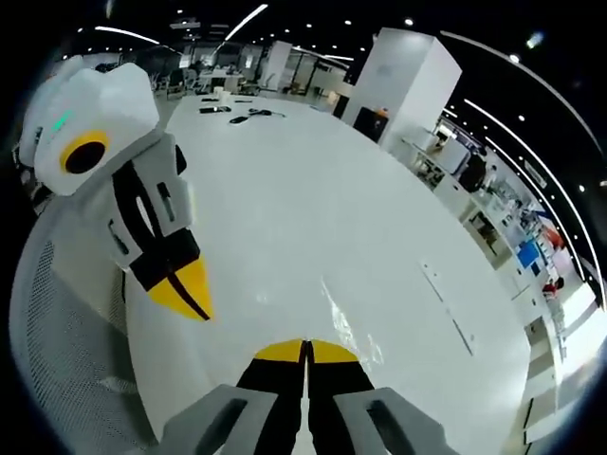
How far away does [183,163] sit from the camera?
122 millimetres

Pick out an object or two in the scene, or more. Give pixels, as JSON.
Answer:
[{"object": "clear plastic zip bag", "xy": [349, 327]}]

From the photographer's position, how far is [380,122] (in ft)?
6.479

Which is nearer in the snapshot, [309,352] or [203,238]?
[309,352]

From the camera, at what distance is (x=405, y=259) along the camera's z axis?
435 millimetres

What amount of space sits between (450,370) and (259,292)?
0.406 metres

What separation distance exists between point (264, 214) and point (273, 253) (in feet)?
0.308

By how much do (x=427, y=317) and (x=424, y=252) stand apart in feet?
0.687

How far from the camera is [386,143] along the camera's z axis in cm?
214.6

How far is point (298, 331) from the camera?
0.257 metres

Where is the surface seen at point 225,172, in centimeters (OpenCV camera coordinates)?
(-19.0, -17.7, 44.0)

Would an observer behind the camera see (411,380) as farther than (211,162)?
No

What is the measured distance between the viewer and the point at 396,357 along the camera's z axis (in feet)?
0.867

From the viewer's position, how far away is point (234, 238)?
0.324 m

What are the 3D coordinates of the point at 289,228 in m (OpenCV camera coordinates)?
(-0.026, -0.030, 0.379)

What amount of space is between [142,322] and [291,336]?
0.672 ft

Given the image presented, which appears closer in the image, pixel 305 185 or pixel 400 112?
pixel 305 185

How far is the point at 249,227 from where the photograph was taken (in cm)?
35.2
